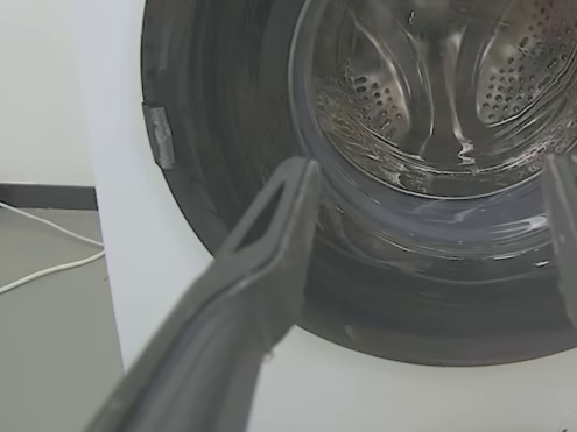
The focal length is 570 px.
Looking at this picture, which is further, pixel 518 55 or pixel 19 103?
pixel 19 103

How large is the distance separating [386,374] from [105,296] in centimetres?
57.6

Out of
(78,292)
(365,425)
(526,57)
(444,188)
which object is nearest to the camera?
(526,57)

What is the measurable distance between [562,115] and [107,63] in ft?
1.227

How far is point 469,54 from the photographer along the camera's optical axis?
45.7 cm

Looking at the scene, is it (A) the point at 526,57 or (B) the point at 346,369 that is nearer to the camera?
(A) the point at 526,57

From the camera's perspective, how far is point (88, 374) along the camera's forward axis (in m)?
0.894

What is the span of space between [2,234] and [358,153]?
882mm

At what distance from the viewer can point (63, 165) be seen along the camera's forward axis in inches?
47.49

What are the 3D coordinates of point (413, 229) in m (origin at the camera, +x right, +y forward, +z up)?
(0.113, 0.525, -0.014)

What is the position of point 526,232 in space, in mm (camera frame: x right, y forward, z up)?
(214, 499, -18)

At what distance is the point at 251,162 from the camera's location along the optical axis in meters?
0.472

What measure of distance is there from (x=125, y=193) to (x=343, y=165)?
178mm

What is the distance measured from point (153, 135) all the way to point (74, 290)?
2.199ft

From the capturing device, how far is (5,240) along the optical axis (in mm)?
1184

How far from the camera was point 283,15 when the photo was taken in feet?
1.387

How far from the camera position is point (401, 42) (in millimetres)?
459

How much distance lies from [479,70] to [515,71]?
3.3 centimetres

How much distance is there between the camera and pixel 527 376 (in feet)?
1.875

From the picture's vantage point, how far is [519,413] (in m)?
0.600

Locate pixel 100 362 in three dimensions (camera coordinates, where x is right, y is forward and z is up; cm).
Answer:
(-24.9, 91.0, -19.8)

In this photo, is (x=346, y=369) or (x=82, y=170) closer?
(x=346, y=369)

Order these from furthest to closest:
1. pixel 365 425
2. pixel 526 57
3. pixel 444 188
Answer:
pixel 365 425 → pixel 444 188 → pixel 526 57
